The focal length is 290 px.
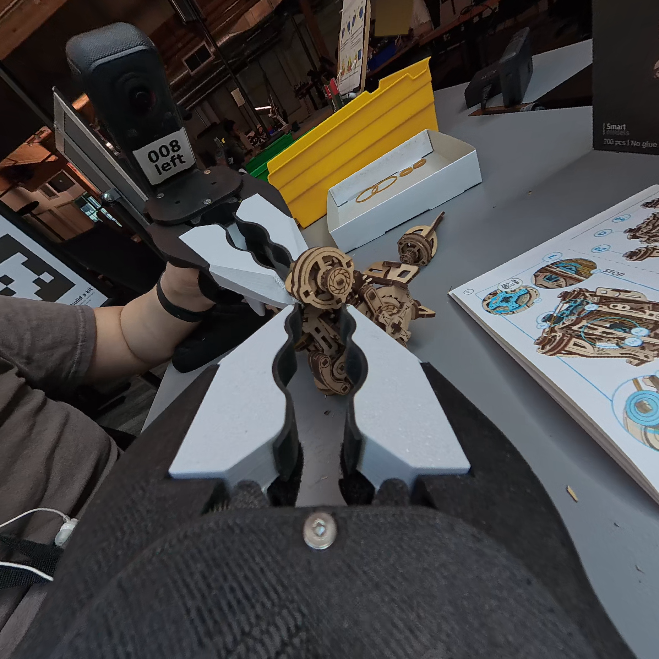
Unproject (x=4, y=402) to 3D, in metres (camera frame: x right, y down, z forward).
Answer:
(-0.319, 0.072, 0.274)

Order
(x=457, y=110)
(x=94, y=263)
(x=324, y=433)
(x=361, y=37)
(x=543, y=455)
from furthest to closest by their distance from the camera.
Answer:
(x=94, y=263)
(x=361, y=37)
(x=457, y=110)
(x=324, y=433)
(x=543, y=455)

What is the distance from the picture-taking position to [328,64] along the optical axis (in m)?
4.663

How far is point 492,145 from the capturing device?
1.160ft

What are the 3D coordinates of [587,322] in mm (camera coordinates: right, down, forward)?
(123, -3, 139)

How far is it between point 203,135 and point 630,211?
17.978 feet

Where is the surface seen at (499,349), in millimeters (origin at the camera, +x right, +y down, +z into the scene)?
(97, 12, 166)

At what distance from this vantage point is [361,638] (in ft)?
0.128

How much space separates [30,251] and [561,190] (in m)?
0.958

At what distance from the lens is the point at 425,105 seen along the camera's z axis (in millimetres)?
434

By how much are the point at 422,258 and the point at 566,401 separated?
0.159 m

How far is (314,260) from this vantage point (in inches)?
5.12

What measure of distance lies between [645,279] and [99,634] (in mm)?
219

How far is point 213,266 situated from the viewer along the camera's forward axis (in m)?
0.170

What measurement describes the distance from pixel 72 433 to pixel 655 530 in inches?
17.59

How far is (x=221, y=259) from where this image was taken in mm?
173

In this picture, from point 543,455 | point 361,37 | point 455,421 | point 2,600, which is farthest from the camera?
point 361,37

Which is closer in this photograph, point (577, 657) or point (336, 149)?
point (577, 657)

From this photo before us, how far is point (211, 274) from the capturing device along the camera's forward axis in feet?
0.574

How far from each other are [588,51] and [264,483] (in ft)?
2.131

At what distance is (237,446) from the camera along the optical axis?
68mm

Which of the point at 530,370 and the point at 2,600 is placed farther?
the point at 2,600
